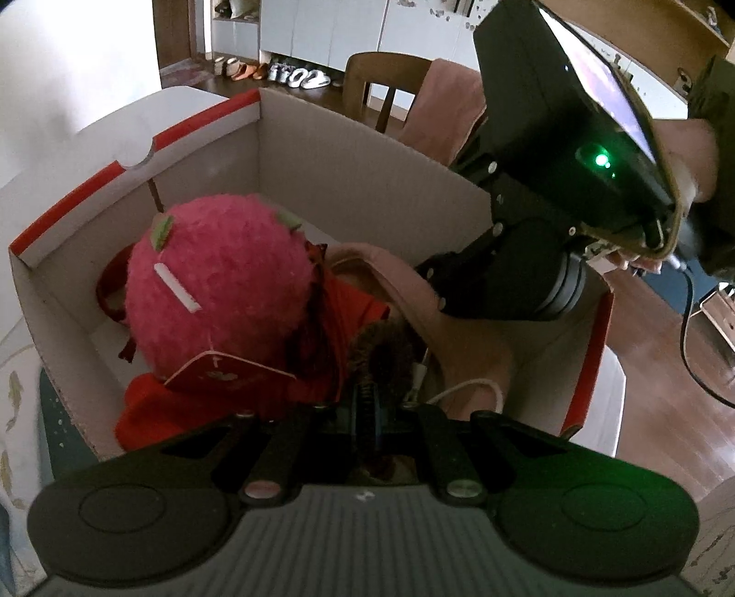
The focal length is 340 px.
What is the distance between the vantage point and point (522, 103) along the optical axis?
74mm

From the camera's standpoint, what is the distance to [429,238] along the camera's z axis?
219 millimetres

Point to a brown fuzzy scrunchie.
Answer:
[381,353]

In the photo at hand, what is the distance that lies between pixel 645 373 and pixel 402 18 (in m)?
2.164

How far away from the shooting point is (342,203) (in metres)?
0.247

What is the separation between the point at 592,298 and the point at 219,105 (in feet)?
0.891

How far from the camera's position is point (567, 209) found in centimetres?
9.4

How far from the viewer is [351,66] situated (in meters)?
0.547

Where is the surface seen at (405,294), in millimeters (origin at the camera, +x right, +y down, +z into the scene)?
(24, -7, 195)

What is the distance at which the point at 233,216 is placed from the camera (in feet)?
0.444

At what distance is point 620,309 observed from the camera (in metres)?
1.408

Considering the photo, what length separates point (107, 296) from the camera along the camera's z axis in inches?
7.70

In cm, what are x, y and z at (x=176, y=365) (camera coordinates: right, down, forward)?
(-7.5, 2.3, 12.2)

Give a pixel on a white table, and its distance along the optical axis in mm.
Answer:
[92, 137], 330 mm

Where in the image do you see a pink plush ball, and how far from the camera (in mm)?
(215, 289), 121 mm

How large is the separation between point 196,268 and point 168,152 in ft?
0.428

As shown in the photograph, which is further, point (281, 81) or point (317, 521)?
point (281, 81)

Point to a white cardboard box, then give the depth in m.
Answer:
(359, 152), 0.208 m

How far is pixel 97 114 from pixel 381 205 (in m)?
1.222

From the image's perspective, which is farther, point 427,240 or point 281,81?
point 281,81

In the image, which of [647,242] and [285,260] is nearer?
[647,242]
